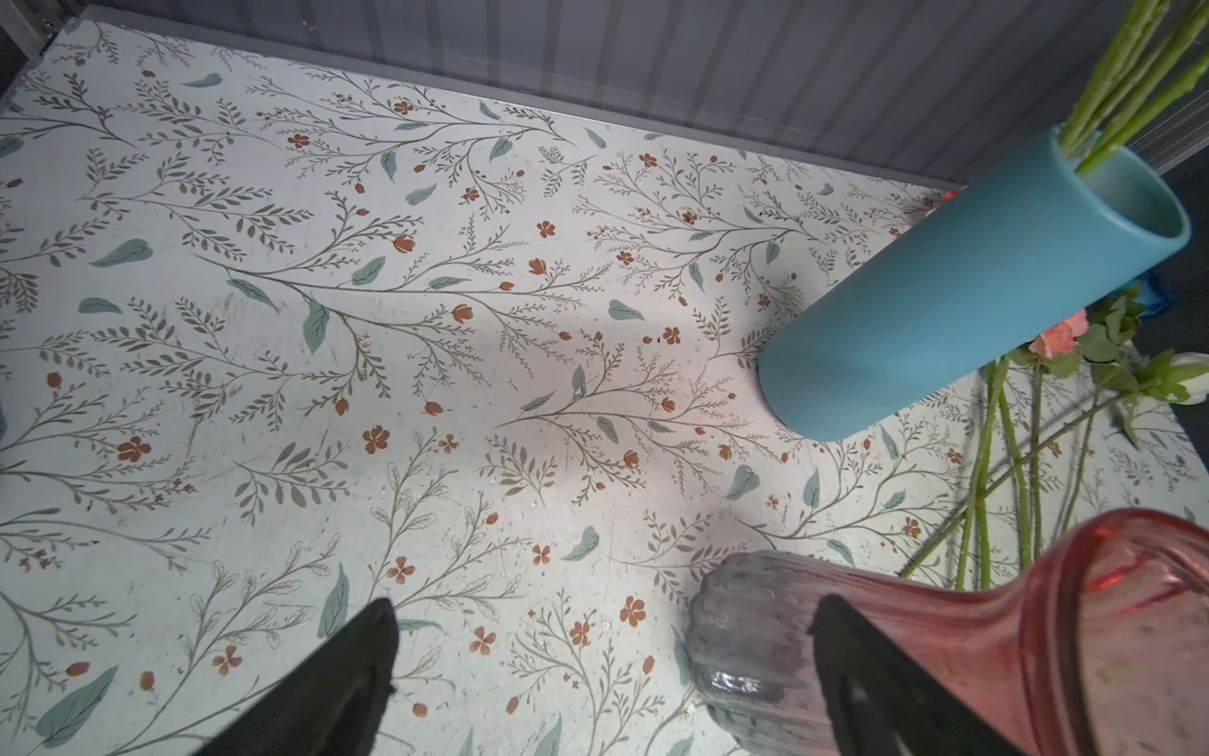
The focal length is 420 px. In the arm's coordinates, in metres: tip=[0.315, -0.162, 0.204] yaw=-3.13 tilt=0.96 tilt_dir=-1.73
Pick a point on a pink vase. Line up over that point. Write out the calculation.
Pink vase: pixel (1072, 654)
Where the gripper would land: (531, 610)
Gap right in the image ≈ 0.099 m
Gap up in the image ≈ -0.007 m
Image right, in the arm's axes = (cos(yaw), sin(yaw)) = (cos(-3.13), sin(-3.13)) = (-1.000, -0.012)
Image up, in the arm's axes = (-sin(yaw), cos(yaw)) = (0.012, -1.000)
Move = gap right × image right + gap up × image up = 0.099 × (-1.000, -0.012) + (-0.007) × (0.012, -1.000) = (-0.099, 0.006) m
New position = tip + move = (0.315, -0.162) + (-0.099, 0.006) = (0.216, -0.156) m
Distance to move = √((-0.099)² + 0.006²) = 0.099 m
Lined up to begin with (within 0.02 m)? 0.099 ≥ 0.02, so no
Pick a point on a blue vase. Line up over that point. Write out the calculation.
Blue vase: pixel (1043, 237)
Where the gripper would land: (531, 610)
Gap right in the image ≈ 0.194 m
Gap up in the image ≈ 0.136 m
Image right, in the arm's axes = (cos(yaw), sin(yaw)) = (cos(-3.13), sin(-3.13)) = (-1.000, -0.012)
Image up, in the arm's axes = (-sin(yaw), cos(yaw)) = (0.012, -1.000)
Move = gap right × image right + gap up × image up = 0.194 × (-1.000, -0.012) + 0.136 × (0.012, -1.000) = (-0.192, -0.138) m
New position = tip + move = (0.315, -0.162) + (-0.192, -0.138) = (0.123, -0.300) m
Distance to move = √((-0.192)² + (-0.138)²) = 0.236 m
Lined up to begin with (within 0.02 m)? 0.236 ≥ 0.02, so no
